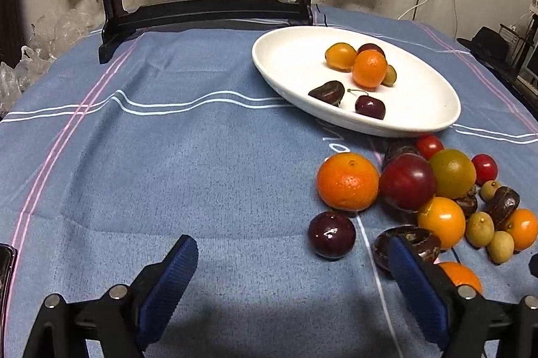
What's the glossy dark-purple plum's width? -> To grasp the glossy dark-purple plum, the gripper must open about 27 millimetres.
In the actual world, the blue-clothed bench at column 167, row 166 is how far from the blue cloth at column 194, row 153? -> The estimated distance from the blue cloth to the blue-clothed bench is 24 millimetres.
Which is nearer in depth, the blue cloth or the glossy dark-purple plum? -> Between the blue cloth and the glossy dark-purple plum, the one closer to the camera is the glossy dark-purple plum.
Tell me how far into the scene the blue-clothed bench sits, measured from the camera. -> The depth of the blue-clothed bench is 185 millimetres.
